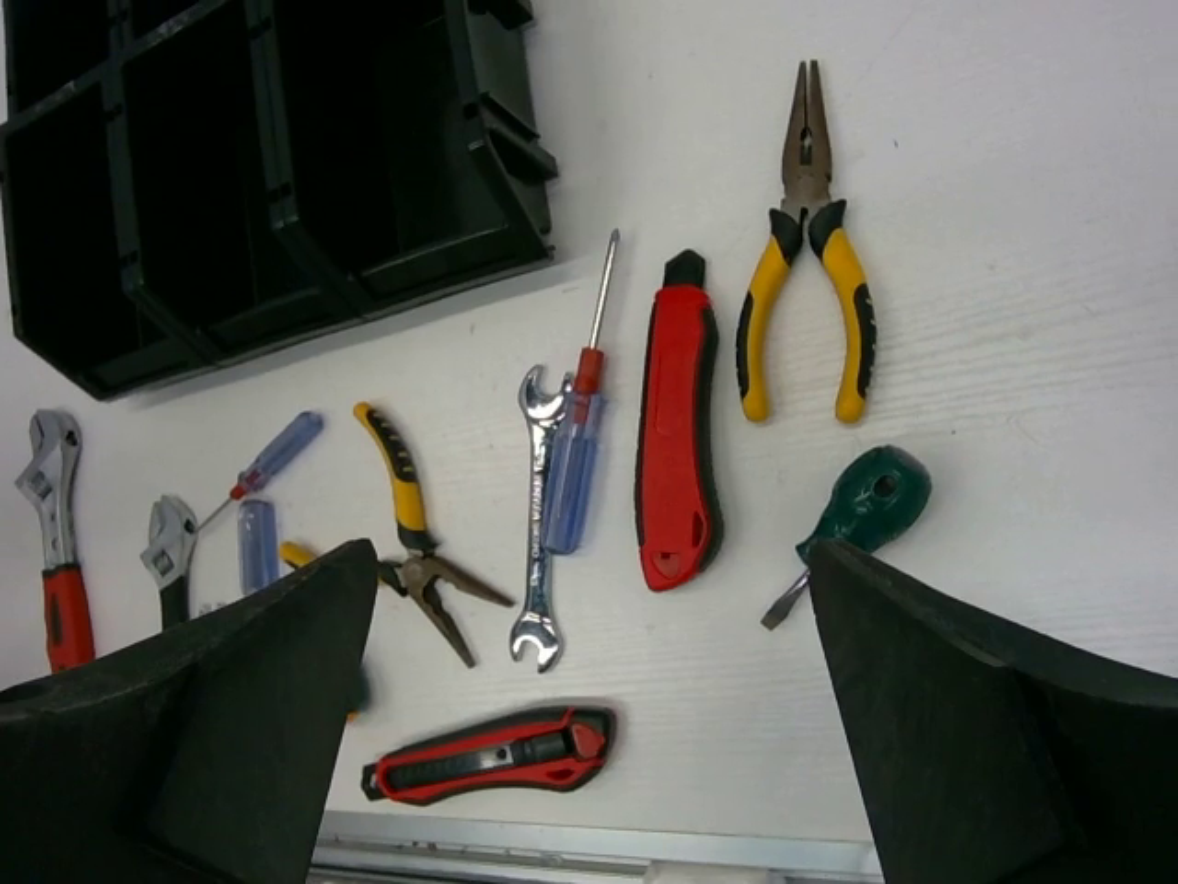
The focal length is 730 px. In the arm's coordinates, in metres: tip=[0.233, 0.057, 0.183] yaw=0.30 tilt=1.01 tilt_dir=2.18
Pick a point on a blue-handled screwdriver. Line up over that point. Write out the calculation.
Blue-handled screwdriver: at (575, 450)
Spot straight below the gripper: (782, 534)
Error right in the picture ≈ -0.097 m
Error up in the picture ≈ 0.042 m
Picture right, in the arm's axes = (cos(yaw), sin(yaw)) = (cos(0.30), sin(0.30)) = (0.955, 0.296)
Picture up, in the arm's axes = (-sin(yaw), cos(yaw)) = (-0.296, 0.955)
Move = error right × picture right + error up × picture up = -0.097 × (0.955, 0.296) + 0.042 × (-0.296, 0.955) = (-0.105, 0.011) m
New position = tip + move = (0.233, 0.057) + (-0.105, 0.011) = (0.128, 0.068) m
Length of the move = √((-0.105)² + 0.011²) = 0.106 m
Lined up before the move (within 0.02 m)? 0.106 ≥ 0.02, so no
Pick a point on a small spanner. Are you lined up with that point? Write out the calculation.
Small spanner: at (542, 409)
Spot straight below the gripper: (782, 534)
Error right in the picture ≈ -0.120 m
Error up in the picture ≈ 0.064 m
Picture right, in the arm's axes = (cos(yaw), sin(yaw)) = (cos(0.30), sin(0.30)) = (0.955, 0.296)
Picture up, in the arm's axes = (-sin(yaw), cos(yaw)) = (-0.296, 0.955)
Move = error right × picture right + error up × picture up = -0.120 × (0.955, 0.296) + 0.064 × (-0.296, 0.955) = (-0.134, 0.026) m
New position = tip + move = (0.233, 0.057) + (-0.134, 0.026) = (0.099, 0.083) m
Length of the move = √((-0.134)² + 0.026²) = 0.136 m
Lined up (within 0.02 m)? 0.136 ≥ 0.02, so no
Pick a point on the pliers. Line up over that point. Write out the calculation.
Pliers: at (807, 164)
Spot straight below the gripper: (782, 534)
Error right in the picture ≈ 0.019 m
Error up in the picture ≈ 0.164 m
Picture right, in the arm's axes = (cos(yaw), sin(yaw)) = (cos(0.30), sin(0.30)) = (0.955, 0.296)
Picture up, in the arm's axes = (-sin(yaw), cos(yaw)) = (-0.296, 0.955)
Move = error right × picture right + error up × picture up = 0.019 × (0.955, 0.296) + 0.164 × (-0.296, 0.955) = (-0.030, 0.162) m
New position = tip + move = (0.233, 0.057) + (-0.030, 0.162) = (0.203, 0.219) m
Length of the move = √((-0.030)² + 0.162²) = 0.165 m
Lined up before the move (within 0.02 m)? 0.165 ≥ 0.02, so no
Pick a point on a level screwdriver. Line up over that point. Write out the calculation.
Level screwdriver: at (304, 428)
Spot straight below the gripper: (782, 534)
Error right in the picture ≈ -0.283 m
Error up in the picture ≈ 0.063 m
Picture right, in the arm's axes = (cos(yaw), sin(yaw)) = (cos(0.30), sin(0.30)) = (0.955, 0.296)
Picture up, in the arm's axes = (-sin(yaw), cos(yaw)) = (-0.296, 0.955)
Move = error right × picture right + error up × picture up = -0.283 × (0.955, 0.296) + 0.063 × (-0.296, 0.955) = (-0.289, -0.024) m
New position = tip + move = (0.233, 0.057) + (-0.289, -0.024) = (-0.056, 0.033) m
Length of the move = √((-0.289)² + (-0.024)²) = 0.290 m
Lined up before the move (within 0.02 m)? 0.290 ≥ 0.02, so no
